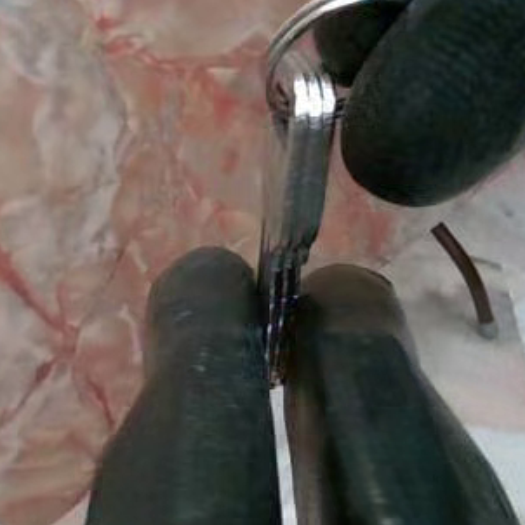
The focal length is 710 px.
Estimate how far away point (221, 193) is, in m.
0.636
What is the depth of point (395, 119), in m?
0.069
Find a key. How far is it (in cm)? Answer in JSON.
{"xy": [305, 103], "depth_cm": 7.5}
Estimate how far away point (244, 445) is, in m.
0.063
